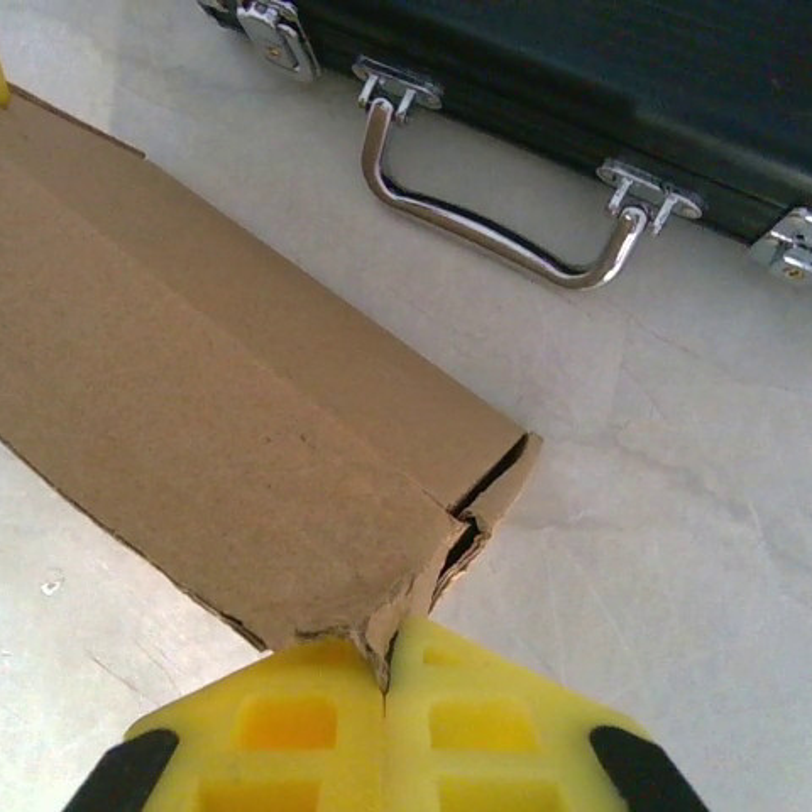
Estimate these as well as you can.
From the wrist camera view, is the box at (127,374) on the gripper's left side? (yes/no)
yes
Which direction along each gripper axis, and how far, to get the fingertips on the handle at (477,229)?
The three-part move needed to put the fingertips on the handle at (477,229) is 3.7cm right, 2.4cm up and 17.9cm forward.
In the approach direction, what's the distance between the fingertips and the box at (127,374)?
The box at (127,374) lies ahead of the gripper tips, along the gripper axis, by 3.1cm.
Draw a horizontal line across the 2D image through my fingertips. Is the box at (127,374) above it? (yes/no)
Yes.
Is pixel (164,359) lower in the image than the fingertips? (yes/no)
No.
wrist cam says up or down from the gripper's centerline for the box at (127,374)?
In image space, the end effector points at the box at (127,374) after moving up.
